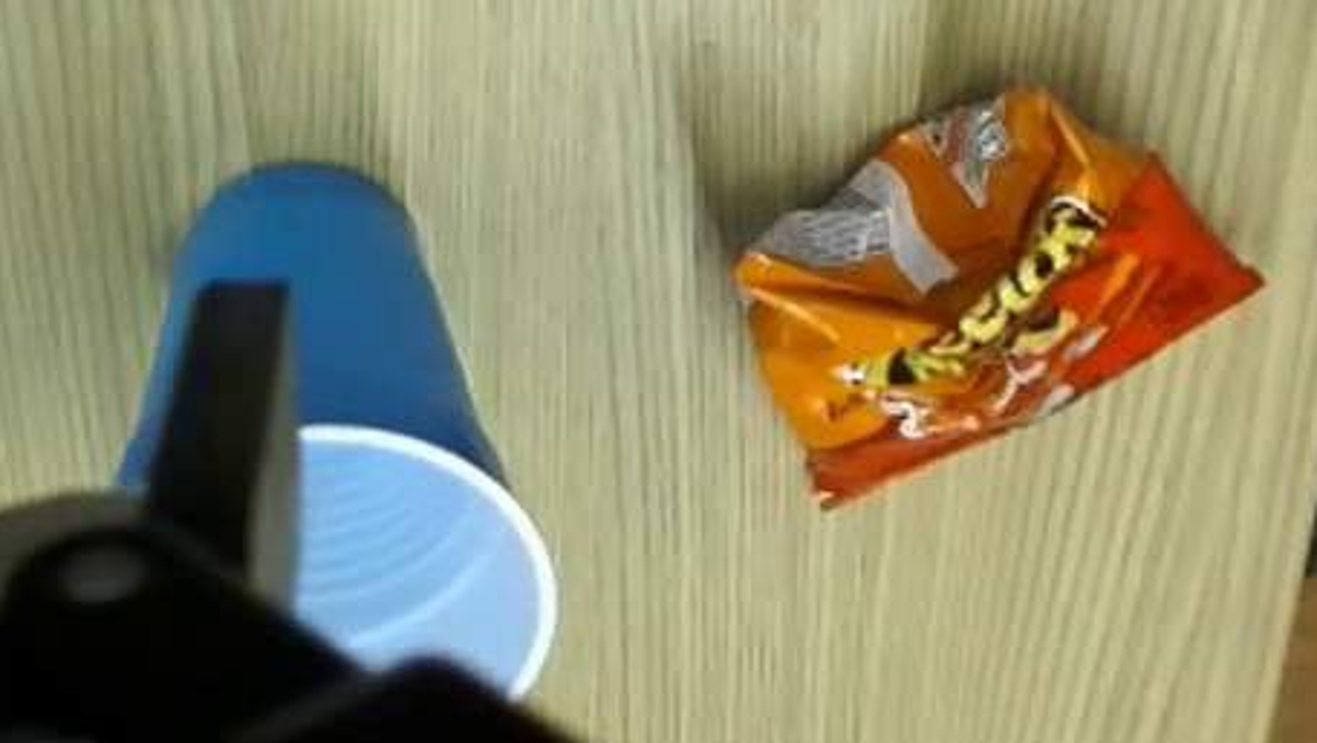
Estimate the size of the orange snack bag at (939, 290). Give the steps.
Real size ≈ 10.6 cm
Edge pixels: (763, 379), (1168, 176)
Apparent size = sqrt((1168 - 763)^2 + (379 - 176)^2) = 453 px
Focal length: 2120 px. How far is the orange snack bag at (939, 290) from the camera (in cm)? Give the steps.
Distance = focal length * real size / apparent size = 2120 * 10.6 / 453 = 49.6 cm
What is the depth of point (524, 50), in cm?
48.7
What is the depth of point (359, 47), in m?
0.482
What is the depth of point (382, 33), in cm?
48.1
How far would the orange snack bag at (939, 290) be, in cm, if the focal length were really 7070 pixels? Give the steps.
Distance = focal length * real size / apparent size = 7070 * 10.6 / 453 = 165.4 cm
